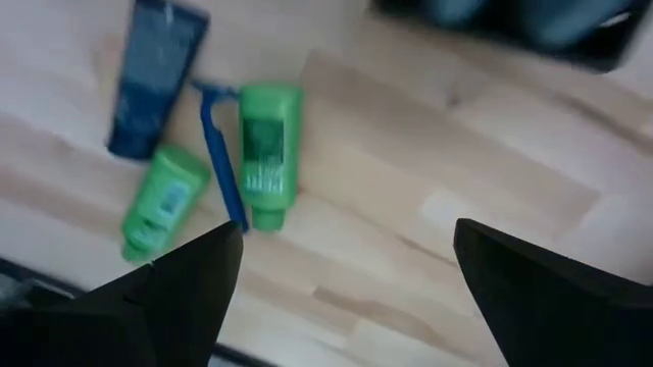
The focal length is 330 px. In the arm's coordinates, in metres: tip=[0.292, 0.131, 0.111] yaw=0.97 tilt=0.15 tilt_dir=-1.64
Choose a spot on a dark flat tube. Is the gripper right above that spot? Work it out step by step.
Dark flat tube: at (155, 82)
Spot straight below the gripper: (364, 132)
Offset right in the image ~ -0.127 m
Offset up in the image ~ 0.034 m
Image right, in the arm's axes = (cos(yaw), sin(yaw)) = (cos(0.97), sin(0.97)) = (0.565, 0.825)
Image up, in the arm's axes = (-sin(yaw), cos(yaw)) = (-0.825, 0.565)
Move = offset right * image right + offset up * image up = -0.127 * (0.565, 0.825) + 0.034 * (-0.825, 0.565) = (-0.100, -0.086) m
Target = tip + move = (0.292, 0.131) + (-0.100, -0.086) = (0.192, 0.045) m
Length of the move = sqrt((-0.100)**2 + (-0.086)**2) = 0.132 m
Lined up (within 0.02 m)? 0.132 >= 0.02, so no
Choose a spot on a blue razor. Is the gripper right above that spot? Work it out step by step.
Blue razor: at (219, 163)
Spot straight below the gripper: (364, 132)
Offset right in the image ~ -0.092 m
Offset up in the image ~ -0.017 m
Image right, in the arm's axes = (cos(yaw), sin(yaw)) = (cos(0.97), sin(0.97)) = (0.565, 0.825)
Image up, in the arm's axes = (-sin(yaw), cos(yaw)) = (-0.825, 0.565)
Move = offset right * image right + offset up * image up = -0.092 * (0.565, 0.825) + (-0.017) * (-0.825, 0.565) = (-0.038, -0.086) m
Target = tip + move = (0.292, 0.131) + (-0.038, -0.086) = (0.254, 0.045) m
Length of the move = sqrt((-0.038)**2 + (-0.086)**2) = 0.094 m
Lined up (within 0.02 m)? 0.094 >= 0.02, so no
